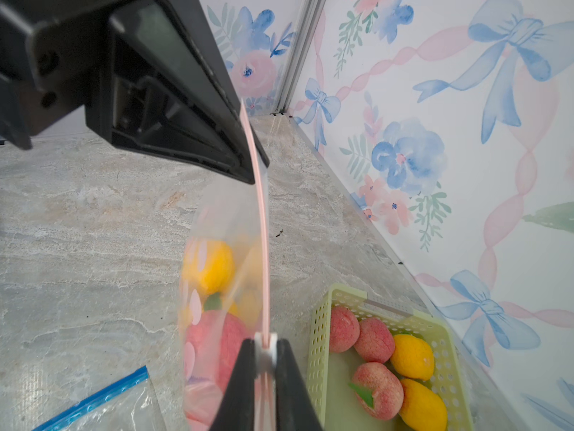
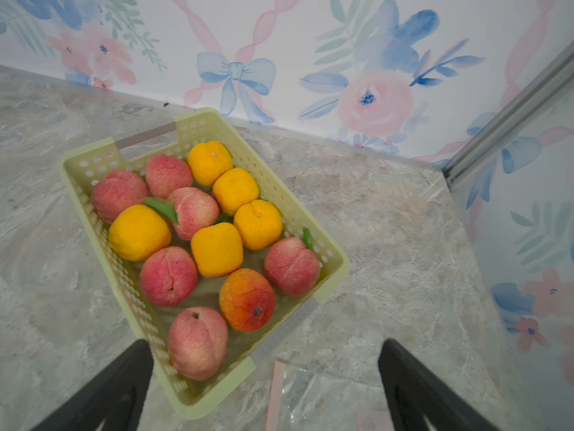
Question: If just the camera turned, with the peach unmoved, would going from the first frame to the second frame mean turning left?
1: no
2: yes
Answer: 1

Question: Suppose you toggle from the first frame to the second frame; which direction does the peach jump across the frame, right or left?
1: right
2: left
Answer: 2

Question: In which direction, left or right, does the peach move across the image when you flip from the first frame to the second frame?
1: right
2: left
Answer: 2

